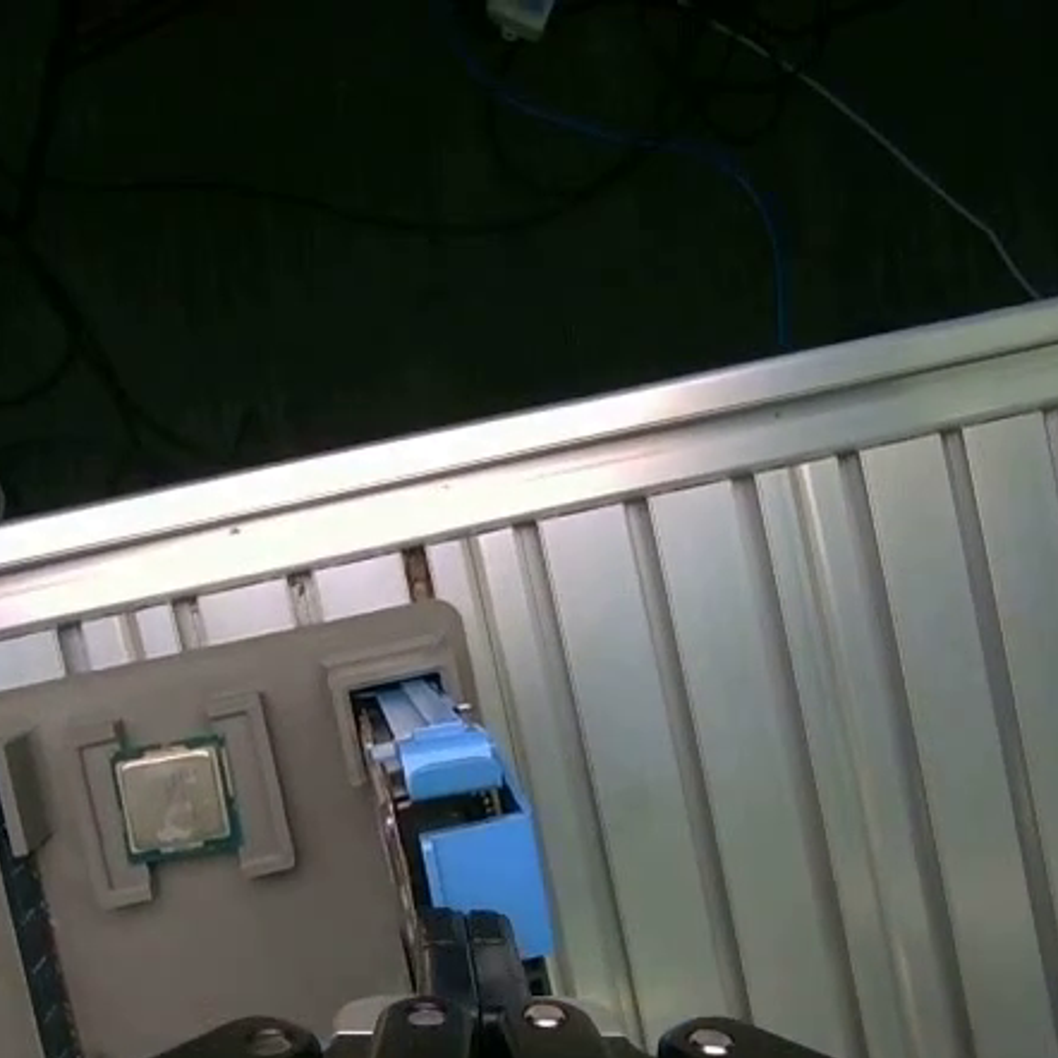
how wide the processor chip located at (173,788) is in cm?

3.4 cm

